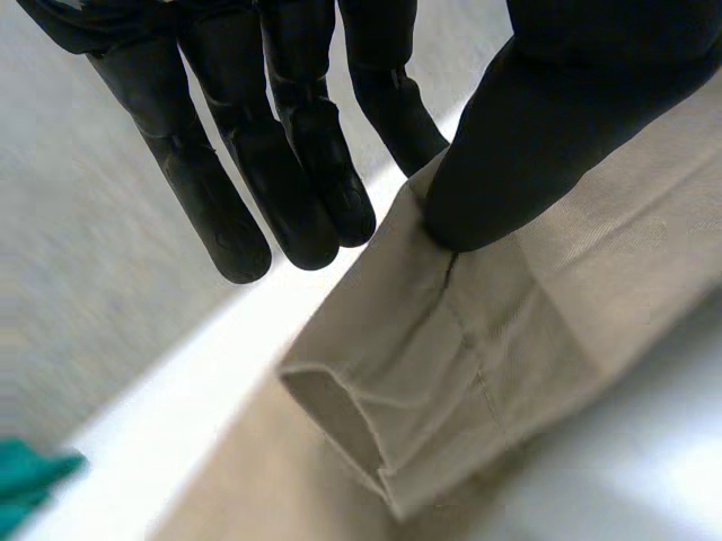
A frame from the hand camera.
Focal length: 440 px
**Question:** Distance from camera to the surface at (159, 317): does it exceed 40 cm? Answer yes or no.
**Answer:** yes

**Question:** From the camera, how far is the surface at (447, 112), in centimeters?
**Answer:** 85.9

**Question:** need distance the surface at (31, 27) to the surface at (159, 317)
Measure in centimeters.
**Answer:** 39.5

